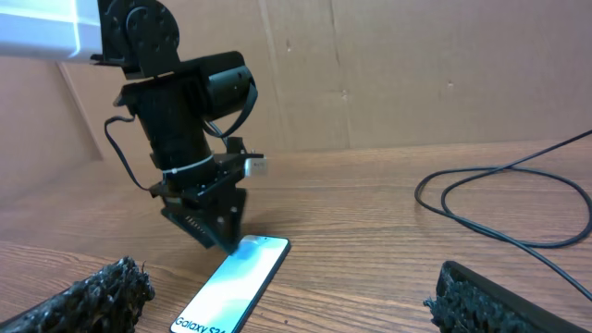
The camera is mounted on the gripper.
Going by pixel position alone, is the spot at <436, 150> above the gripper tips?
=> Yes.
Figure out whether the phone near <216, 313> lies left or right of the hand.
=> Left.
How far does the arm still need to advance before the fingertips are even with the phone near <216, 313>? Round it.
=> 16 centimetres.
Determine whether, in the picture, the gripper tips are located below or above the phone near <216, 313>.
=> Above.
